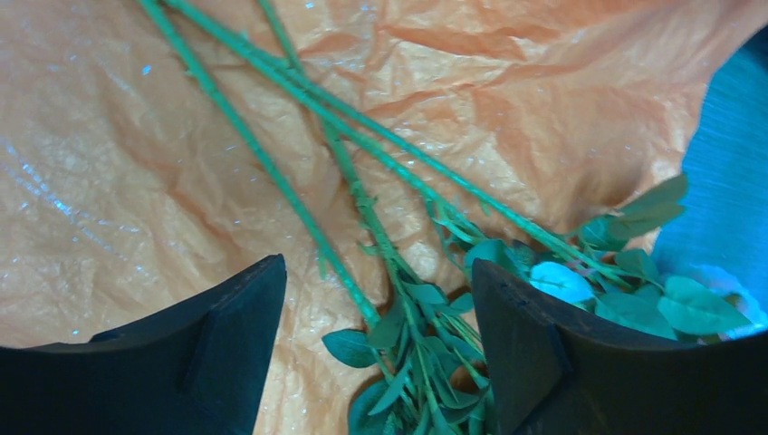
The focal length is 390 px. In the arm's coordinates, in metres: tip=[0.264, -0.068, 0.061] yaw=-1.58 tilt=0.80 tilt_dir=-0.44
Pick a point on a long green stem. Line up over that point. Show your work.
Long green stem: at (356, 296)
Where the gripper would land: (341, 242)
Error right in the picture ≈ 0.007 m
Error up in the picture ≈ -0.028 m
Picture right, in the arm's axes = (cos(yaw), sin(yaw)) = (cos(-1.58), sin(-1.58)) = (-0.009, -1.000)
Picture up, in the arm's axes = (-sin(yaw), cos(yaw)) = (1.000, -0.009)
Move = error right * picture right + error up * picture up = 0.007 * (-0.009, -1.000) + (-0.028) * (1.000, -0.009) = (-0.028, -0.007) m
Target = tip + move = (0.264, -0.068) + (-0.028, -0.007) = (0.236, -0.075) m
Distance to move = sqrt((-0.028)^2 + (-0.007)^2) = 0.029 m
Lined up before moving (within 0.02 m)? 0.029 >= 0.02, so no
